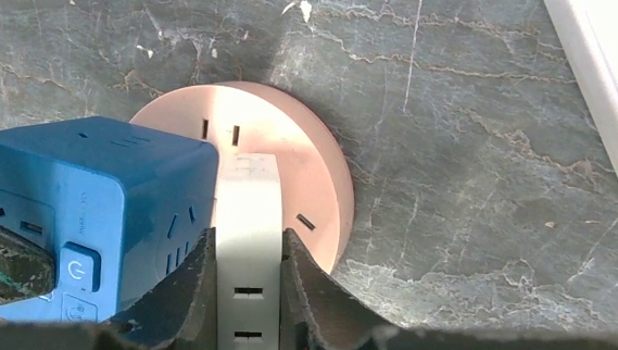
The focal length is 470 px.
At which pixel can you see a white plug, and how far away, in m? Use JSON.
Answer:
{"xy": [246, 199], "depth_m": 0.117}

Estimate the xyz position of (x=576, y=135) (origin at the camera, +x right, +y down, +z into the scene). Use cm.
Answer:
(9.3, -1.4, 17.6)

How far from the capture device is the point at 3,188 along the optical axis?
12.8 centimetres

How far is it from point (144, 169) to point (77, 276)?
3.6cm

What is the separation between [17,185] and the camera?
0.414ft

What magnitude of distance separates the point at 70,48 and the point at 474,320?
216mm

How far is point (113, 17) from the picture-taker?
205 mm

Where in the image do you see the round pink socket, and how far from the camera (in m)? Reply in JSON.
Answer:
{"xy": [307, 167], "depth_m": 0.169}

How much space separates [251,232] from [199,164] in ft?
0.17

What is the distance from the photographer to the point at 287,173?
0.17 metres

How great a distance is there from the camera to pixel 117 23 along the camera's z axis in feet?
0.67

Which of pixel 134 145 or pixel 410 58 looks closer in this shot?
pixel 134 145

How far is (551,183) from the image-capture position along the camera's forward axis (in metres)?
0.18

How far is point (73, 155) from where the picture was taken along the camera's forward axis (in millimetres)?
126

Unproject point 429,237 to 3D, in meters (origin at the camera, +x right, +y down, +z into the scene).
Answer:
(0.047, 0.025, 0.193)

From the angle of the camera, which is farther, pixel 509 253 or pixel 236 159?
pixel 509 253

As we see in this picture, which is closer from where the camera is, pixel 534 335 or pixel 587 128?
pixel 534 335

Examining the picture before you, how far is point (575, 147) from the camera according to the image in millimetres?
176

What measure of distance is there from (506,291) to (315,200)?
8.5 centimetres
